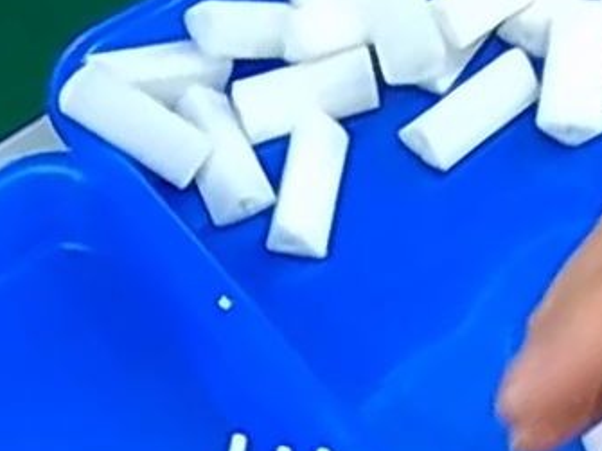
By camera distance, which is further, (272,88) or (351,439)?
(272,88)

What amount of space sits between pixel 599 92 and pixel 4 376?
0.204m

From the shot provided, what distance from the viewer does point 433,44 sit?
1.285 feet

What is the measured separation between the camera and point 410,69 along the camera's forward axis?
1.302 feet

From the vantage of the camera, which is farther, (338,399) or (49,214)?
(49,214)

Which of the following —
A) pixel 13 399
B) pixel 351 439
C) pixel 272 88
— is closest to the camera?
pixel 351 439

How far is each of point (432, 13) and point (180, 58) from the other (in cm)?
8.0

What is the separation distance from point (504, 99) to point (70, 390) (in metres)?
0.163

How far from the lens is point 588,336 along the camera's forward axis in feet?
0.719

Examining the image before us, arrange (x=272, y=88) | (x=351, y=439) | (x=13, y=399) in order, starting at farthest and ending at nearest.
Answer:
(x=272, y=88)
(x=13, y=399)
(x=351, y=439)

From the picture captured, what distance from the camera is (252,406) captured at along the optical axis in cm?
34.7

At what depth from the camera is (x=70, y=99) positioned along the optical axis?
0.371 metres

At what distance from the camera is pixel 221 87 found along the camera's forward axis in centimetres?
40.5

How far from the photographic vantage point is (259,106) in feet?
1.329

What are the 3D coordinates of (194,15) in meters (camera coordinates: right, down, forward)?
(-0.034, -0.067, 0.404)

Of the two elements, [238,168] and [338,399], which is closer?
[338,399]

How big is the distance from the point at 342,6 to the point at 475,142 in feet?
0.204

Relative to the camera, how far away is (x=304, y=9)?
412 mm

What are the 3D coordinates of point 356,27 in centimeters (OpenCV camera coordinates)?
(1.8, -6.3, 40.7)

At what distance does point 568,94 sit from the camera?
0.401m

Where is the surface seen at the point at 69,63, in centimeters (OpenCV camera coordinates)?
(-7.3, -5.1, 39.7)

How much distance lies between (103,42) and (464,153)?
0.120 m
